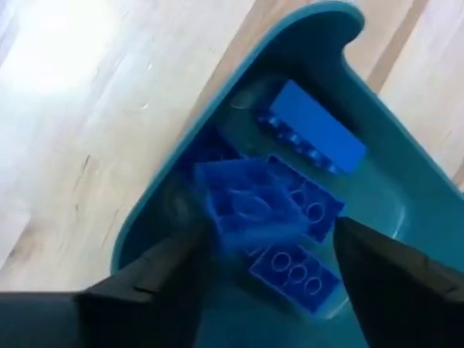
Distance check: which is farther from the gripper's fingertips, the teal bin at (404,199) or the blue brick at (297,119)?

The teal bin

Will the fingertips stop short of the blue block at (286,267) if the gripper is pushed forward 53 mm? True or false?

True

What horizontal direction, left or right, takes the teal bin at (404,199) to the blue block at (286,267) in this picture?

Left

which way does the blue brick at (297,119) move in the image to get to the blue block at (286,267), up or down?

Down

